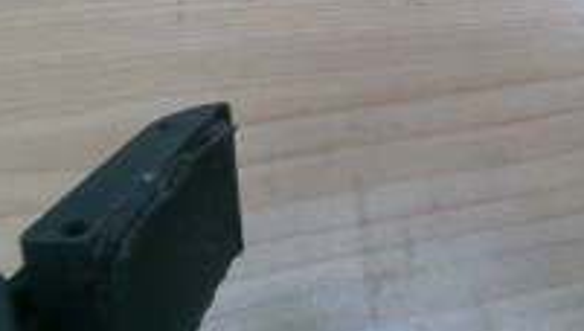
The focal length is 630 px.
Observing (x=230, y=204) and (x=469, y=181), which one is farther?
(x=469, y=181)

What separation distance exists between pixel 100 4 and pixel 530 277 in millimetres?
134

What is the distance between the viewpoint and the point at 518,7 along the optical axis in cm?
16.6

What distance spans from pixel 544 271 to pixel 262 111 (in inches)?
2.97

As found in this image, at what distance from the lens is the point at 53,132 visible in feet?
0.53

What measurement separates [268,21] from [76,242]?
0.12 metres

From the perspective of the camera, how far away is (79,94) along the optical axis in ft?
0.55

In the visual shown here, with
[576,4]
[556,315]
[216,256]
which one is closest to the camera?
[216,256]

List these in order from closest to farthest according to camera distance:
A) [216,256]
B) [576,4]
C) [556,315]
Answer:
1. [216,256]
2. [556,315]
3. [576,4]

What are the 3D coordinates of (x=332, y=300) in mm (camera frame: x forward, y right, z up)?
(131, 9, -27)

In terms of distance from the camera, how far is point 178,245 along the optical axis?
0.08 metres

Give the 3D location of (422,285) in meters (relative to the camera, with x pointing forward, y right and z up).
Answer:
(0.130, 0.027, -0.025)

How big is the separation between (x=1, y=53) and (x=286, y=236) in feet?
0.30

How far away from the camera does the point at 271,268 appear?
0.447ft

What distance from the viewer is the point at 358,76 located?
0.525ft

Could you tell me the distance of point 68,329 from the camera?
0.236ft

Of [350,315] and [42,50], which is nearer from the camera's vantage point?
[350,315]

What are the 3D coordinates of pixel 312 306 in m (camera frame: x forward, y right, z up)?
(0.131, 0.005, -0.028)

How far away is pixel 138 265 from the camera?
0.07 metres

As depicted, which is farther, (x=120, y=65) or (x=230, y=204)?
(x=120, y=65)

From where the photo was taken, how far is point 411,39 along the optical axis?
16.5cm

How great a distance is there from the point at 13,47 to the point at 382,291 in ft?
0.38
